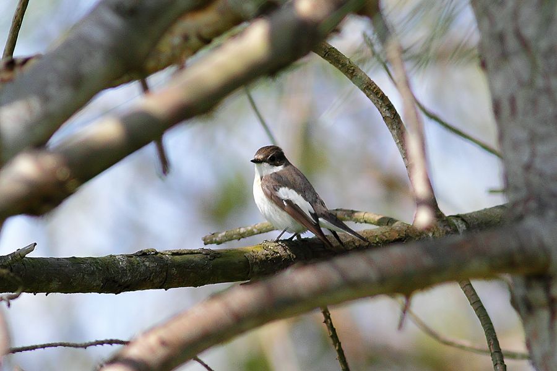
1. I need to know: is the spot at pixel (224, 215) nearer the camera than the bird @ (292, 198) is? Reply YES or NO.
NO
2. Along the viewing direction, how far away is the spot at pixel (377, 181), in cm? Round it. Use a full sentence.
Looking through the camera, the spot at pixel (377, 181) is about 103 cm away.
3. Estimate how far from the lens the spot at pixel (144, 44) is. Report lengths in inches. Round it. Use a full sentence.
Relative to the camera, the spot at pixel (144, 44) sits at a depth of 15 in.
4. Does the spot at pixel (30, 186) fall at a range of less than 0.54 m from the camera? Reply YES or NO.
YES
